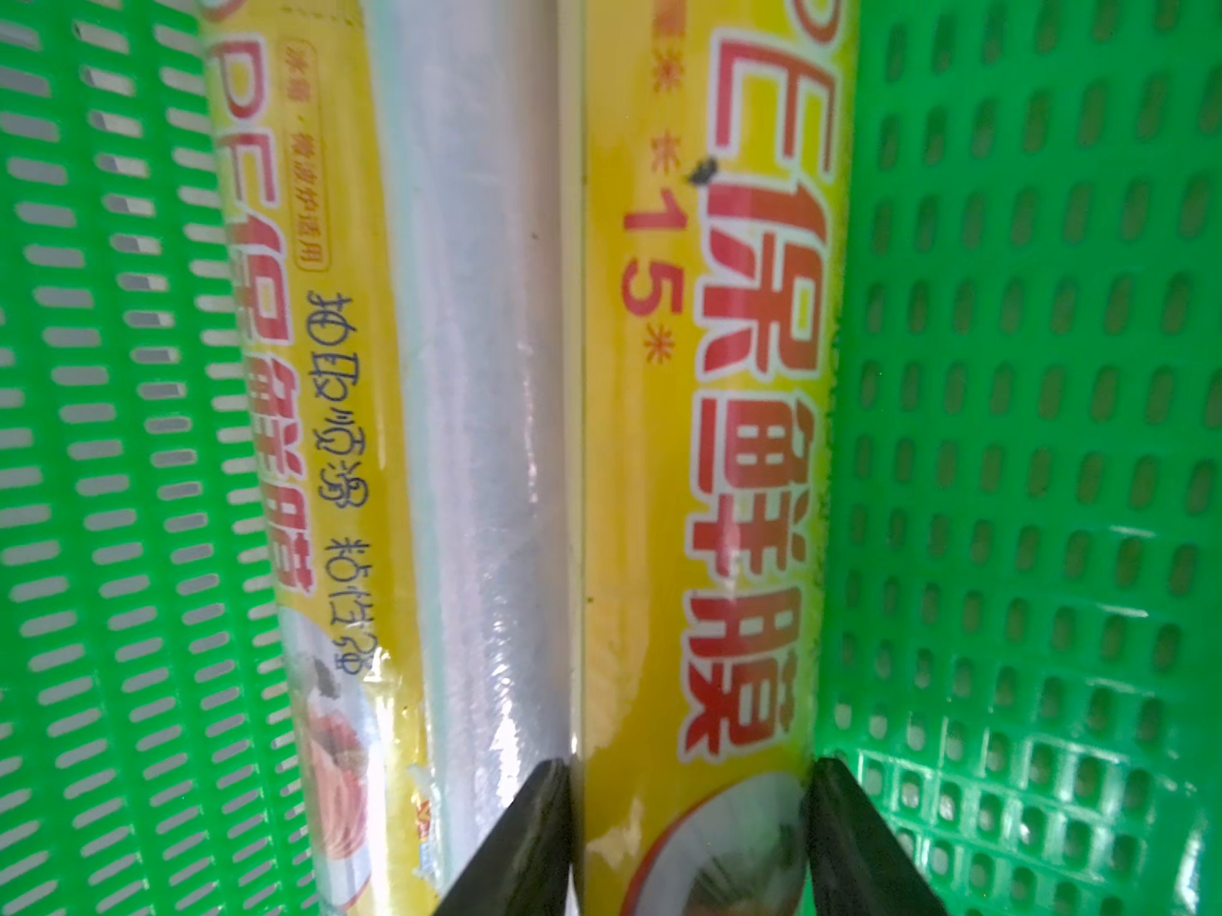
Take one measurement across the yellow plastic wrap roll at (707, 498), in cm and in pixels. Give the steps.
True span ~ 3.3 cm
Opposite edges: (575, 498), (826, 498)
Span in the image = 826 - 575 = 251 px
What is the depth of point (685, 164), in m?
0.060
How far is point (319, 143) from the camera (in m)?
0.088
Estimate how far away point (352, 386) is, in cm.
9.6
